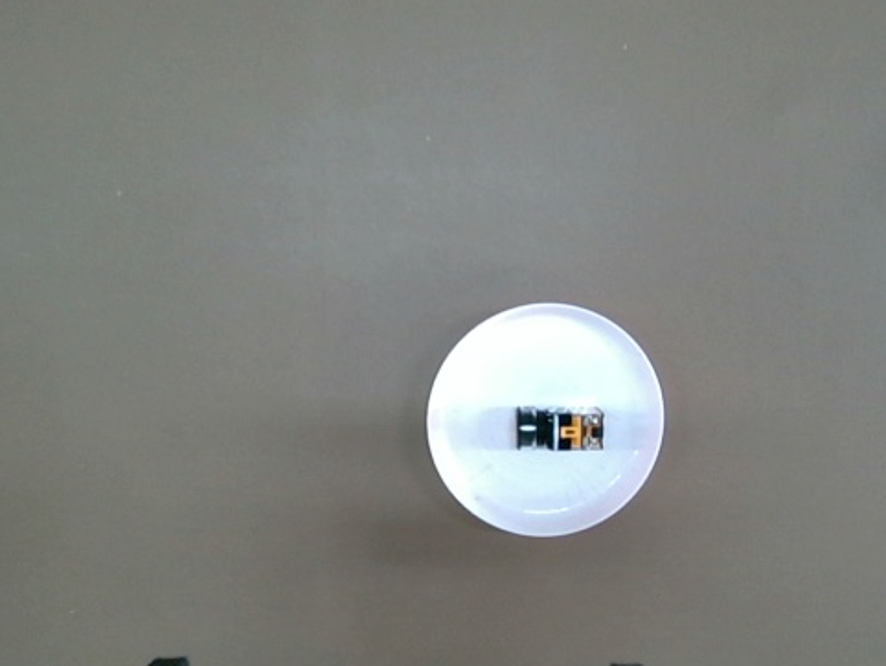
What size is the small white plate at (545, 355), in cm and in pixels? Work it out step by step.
Physical span ≈ 18.5 cm
Edge pixels: (427, 420), (662, 420)
Span in the image = 662 - 427 = 235 px
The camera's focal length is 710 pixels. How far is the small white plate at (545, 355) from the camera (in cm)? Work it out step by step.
Distance from the camera = focal length * physical span / span in the image = 710 * 18.5 / 235 = 55.9 cm
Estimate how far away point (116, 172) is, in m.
0.54
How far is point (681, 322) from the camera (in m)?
0.56
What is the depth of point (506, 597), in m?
0.60
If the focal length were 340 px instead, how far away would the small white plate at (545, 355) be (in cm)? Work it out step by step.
Distance from the camera = focal length * physical span / span in the image = 340 * 18.5 / 235 = 26.8 cm
